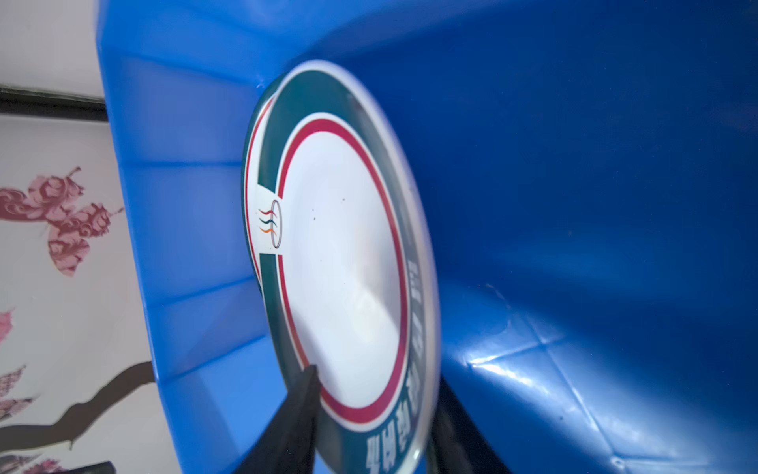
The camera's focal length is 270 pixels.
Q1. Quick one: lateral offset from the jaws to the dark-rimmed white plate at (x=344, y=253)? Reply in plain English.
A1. In the left-right direction, the dark-rimmed white plate at (x=344, y=253) is displaced from the claw by 1.1 centimetres to the left.

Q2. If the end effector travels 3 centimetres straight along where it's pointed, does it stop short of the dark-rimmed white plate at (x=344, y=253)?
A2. yes

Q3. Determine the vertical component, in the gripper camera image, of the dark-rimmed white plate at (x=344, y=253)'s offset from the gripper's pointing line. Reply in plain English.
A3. The gripper's vertical error to the dark-rimmed white plate at (x=344, y=253), expressed in its own frame, is 1.5 centimetres up.

